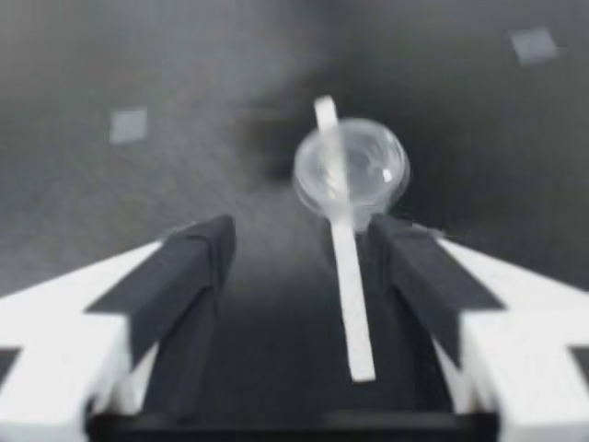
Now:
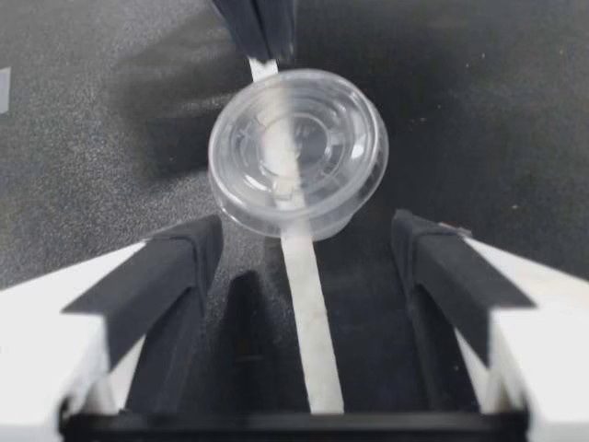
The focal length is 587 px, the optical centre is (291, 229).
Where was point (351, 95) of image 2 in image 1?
[387, 135]
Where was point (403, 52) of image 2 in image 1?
[424, 112]
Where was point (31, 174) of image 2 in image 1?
[162, 179]
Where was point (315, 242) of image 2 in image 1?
[358, 230]
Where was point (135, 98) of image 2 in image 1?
[237, 133]
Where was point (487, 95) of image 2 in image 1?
[479, 142]
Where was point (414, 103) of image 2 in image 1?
[430, 145]
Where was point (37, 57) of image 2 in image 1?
[166, 102]
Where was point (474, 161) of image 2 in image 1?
[468, 184]
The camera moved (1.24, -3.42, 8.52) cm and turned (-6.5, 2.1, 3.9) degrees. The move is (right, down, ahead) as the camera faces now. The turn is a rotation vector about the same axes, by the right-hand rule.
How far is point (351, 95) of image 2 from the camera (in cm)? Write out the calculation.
Same point in image 1: (387, 135)
Lens distortion: small
With the camera's turn undone = (387, 135) rotated by (6.5, -2.1, -3.9) degrees = (358, 60)
Parallax in y = 60 − 95 = -35 px
Pixels from centre = 60 − 229 = -169 px
Depth = (focal length × move down − pixels from centre × move ahead) / parallax = (587 × (-3.42) − (-169) × 8.52) / (-35) = (-2007.54 − (-1439.88)) / (-35) = -567.66 / (-35) = 16.2 cm
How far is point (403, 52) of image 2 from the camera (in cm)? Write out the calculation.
Same point in image 1: (424, 112)
Lens distortion: small
With the camera's turn undone = (424, 112) rotated by (6.5, -2.1, -3.9) degrees = (395, 34)
Parallax in y = 34 − 52 = -18 px
Pixels from centre = 34 − 229 = -195 px
Depth = (focal length × move down − pixels from centre × move ahead) / parallax = (587 × (-3.42) − (-195) × 8.52) / (-18) = (-2007.54 − (-1661.4)) / (-18) = -346.14 / (-18) = 19.2 cm
